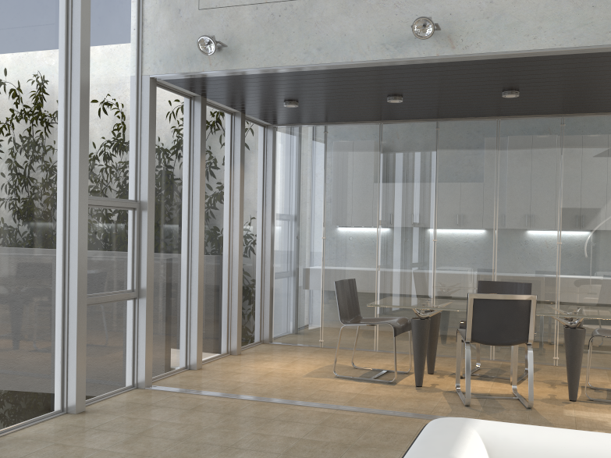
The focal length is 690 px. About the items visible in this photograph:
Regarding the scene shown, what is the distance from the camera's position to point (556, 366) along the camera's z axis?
7375mm

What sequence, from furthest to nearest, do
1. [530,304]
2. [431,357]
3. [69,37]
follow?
[431,357] → [530,304] → [69,37]

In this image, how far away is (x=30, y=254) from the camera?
189 inches

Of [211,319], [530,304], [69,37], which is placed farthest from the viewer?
[211,319]

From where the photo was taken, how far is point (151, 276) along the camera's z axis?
6.04 m

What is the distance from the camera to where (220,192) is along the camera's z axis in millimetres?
7496

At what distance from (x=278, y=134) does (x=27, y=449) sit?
518 centimetres

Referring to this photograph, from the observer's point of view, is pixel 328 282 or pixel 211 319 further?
pixel 328 282

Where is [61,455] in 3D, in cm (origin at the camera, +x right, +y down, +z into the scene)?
(-148, 137, 416)

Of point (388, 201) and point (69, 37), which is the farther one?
point (388, 201)

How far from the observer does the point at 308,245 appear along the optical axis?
837 cm

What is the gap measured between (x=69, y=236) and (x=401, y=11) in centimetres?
299

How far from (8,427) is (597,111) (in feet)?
20.2

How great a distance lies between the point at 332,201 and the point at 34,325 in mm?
4194

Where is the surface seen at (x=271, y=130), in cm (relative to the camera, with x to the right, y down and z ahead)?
(-42, -121, 856)

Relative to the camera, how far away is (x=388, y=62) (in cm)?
530

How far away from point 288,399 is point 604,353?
3.69m

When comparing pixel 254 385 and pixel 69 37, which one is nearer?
pixel 69 37

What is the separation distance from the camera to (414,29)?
16.4 ft

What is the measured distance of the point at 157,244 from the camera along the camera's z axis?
6.33 meters

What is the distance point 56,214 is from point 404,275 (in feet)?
13.8

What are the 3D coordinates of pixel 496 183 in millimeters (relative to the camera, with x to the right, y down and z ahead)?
(2121, -501, 7673)

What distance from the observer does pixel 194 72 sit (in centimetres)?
583
